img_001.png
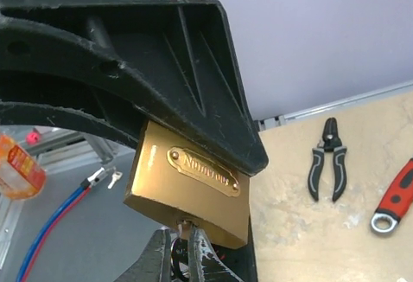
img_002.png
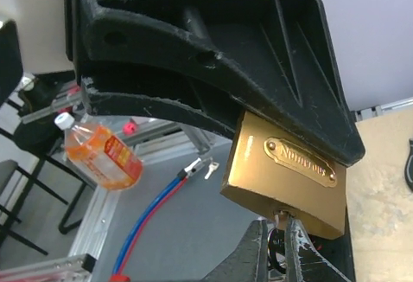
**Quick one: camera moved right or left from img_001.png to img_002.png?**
Left

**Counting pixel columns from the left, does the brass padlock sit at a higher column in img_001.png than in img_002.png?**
No

